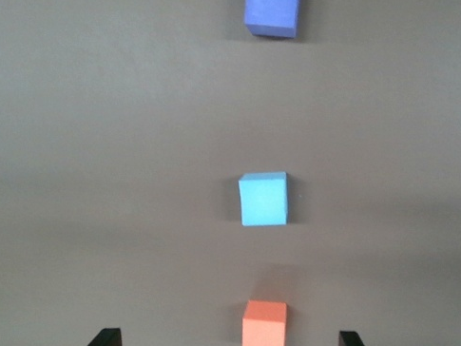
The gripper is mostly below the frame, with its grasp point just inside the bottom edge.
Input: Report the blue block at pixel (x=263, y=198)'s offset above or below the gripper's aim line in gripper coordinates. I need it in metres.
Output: up 0.031 m
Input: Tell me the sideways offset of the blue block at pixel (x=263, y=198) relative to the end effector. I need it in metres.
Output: right 0.021 m
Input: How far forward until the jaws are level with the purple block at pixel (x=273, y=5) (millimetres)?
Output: 293 mm
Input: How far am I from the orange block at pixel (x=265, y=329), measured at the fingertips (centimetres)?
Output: 39.1 cm
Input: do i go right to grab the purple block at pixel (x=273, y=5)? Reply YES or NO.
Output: YES
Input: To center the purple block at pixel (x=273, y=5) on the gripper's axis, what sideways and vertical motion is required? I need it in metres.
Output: right 0.031 m, up 0.260 m
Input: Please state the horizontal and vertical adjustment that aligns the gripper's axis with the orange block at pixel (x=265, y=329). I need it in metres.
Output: right 0.025 m, down 0.163 m
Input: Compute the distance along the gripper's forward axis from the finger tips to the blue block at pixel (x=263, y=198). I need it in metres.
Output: 0.327 m
